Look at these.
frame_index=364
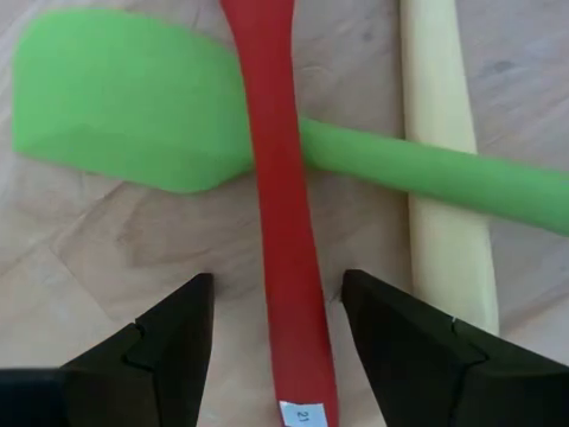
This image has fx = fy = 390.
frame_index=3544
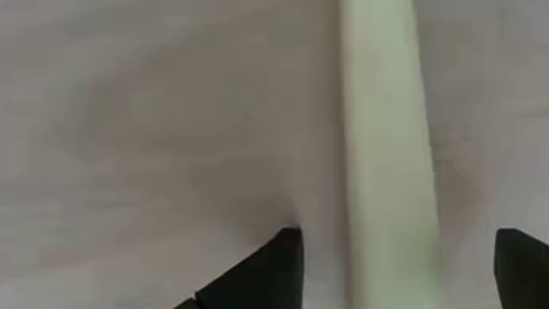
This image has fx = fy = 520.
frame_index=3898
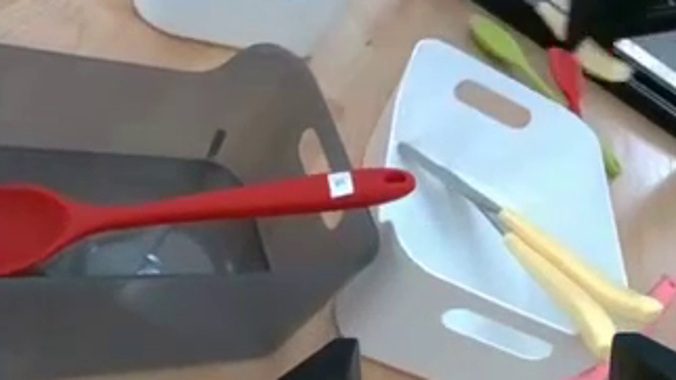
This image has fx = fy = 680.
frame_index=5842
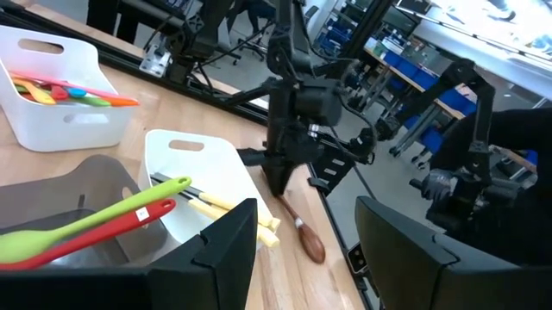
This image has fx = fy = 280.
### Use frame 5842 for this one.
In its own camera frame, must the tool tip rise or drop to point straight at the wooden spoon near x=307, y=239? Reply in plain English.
Shift down.

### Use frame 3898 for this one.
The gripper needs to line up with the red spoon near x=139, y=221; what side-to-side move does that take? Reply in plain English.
123 millimetres to the left, approximately.

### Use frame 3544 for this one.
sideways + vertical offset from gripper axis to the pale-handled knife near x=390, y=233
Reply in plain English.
Slide 2 millimetres to the left and 6 millimetres up.

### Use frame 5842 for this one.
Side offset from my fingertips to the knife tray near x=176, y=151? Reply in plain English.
Close to 173 millimetres to the left.

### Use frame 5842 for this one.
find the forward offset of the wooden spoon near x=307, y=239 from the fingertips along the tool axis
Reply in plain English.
The wooden spoon near x=307, y=239 is 308 millimetres ahead.

